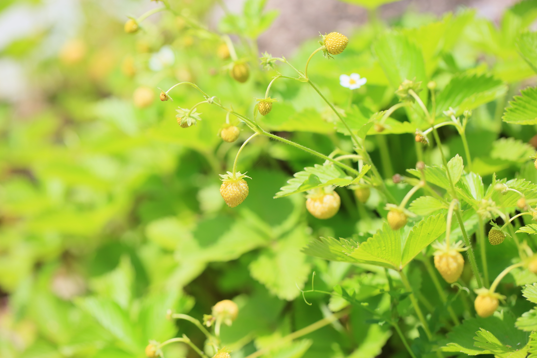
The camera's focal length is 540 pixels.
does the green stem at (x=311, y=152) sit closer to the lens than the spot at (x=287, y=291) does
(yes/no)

yes

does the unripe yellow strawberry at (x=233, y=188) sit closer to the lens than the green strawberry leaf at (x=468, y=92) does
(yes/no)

yes

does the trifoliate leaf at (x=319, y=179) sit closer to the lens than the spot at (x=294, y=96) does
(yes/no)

yes

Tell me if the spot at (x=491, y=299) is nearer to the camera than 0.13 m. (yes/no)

no

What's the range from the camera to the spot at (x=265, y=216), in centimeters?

roughly 34.0 cm

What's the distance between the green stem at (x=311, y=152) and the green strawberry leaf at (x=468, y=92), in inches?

roughly 4.1 in

